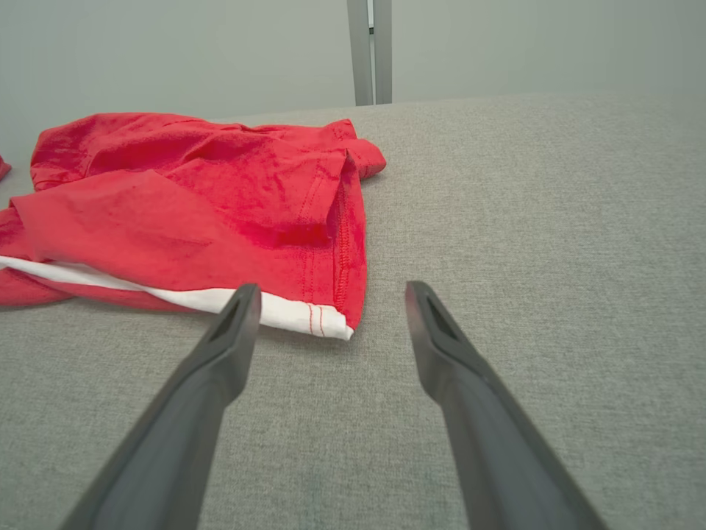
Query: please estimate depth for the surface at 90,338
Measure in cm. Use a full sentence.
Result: Along the camera's viewing axis, the surface at 90,338 is 21.0cm out.
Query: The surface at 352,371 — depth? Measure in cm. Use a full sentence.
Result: The range from the camera to the surface at 352,371 is 18.5cm.
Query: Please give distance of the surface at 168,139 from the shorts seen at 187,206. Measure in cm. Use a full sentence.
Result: From the surface at 168,139 to the shorts seen at 187,206 it is 8.2cm.
